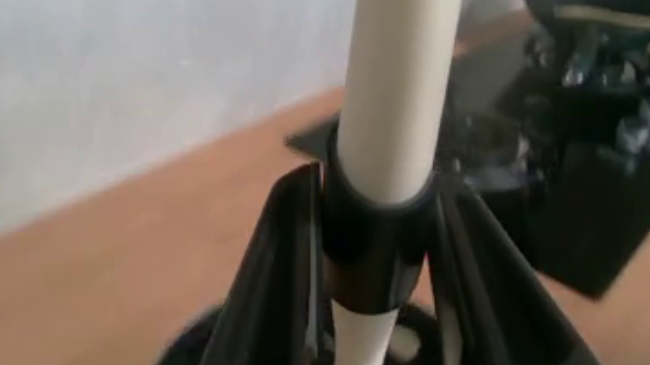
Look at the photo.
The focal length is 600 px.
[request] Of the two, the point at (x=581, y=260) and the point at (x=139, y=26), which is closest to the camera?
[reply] That's the point at (x=581, y=260).
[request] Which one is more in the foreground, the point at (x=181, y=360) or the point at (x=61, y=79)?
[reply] That's the point at (x=181, y=360).
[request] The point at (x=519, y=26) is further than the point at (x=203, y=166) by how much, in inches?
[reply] 12.5 inches farther.
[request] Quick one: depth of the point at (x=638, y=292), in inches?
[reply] Maybe 21.4 inches.
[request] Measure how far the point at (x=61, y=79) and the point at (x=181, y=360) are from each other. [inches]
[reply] Looks like 19.6 inches.
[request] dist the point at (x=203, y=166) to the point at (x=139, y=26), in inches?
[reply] They're about 7.1 inches apart.
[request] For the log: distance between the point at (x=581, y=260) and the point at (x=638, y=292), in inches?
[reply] 2.3 inches
